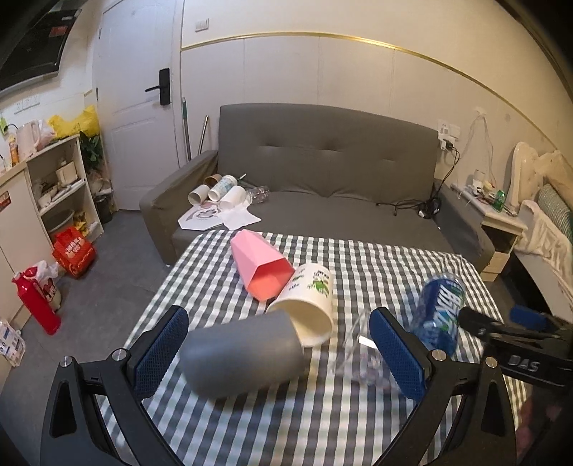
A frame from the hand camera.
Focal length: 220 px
Is pixel <105, 253> nearer than 60 centimeters to the camera or not?
Answer:
No
Would you say pixel <121, 196> is behind pixel <322, 429>, depth-wise, from the camera's view?
Answer:
Yes
what depth is pixel <117, 180> at
Report lengths in centimeters. A rough figure will do. Tell me briefly.
Answer:
Looking through the camera, pixel <117, 180> is about 143 centimeters away.
the depth at pixel <301, 234>? Report lengths in centimeters. A rough figure will do. Tell me briefly.
Answer:
Along the camera's viewing axis, pixel <301, 234> is 79 centimeters out.
Can you measure pixel <121, 196> to pixel <107, 165>? Report lengths in centimeters. A rough figure will do. Tell me briefly.
Answer:
Between pixel <121, 196> and pixel <107, 165>, the distance is 32 centimeters.
What's the range from the camera to pixel <349, 307>? Report lengths in centimeters. A rough figure will do. Tell me briefly.
Answer:
Seen from the camera, pixel <349, 307> lies at a depth of 28 centimeters.
How far is pixel <107, 165> from me, looking through this camera? Report lengths in centimeters. A rough figure will do. Tell me briefly.
Answer:
The camera sees pixel <107, 165> at a depth of 136 centimeters.
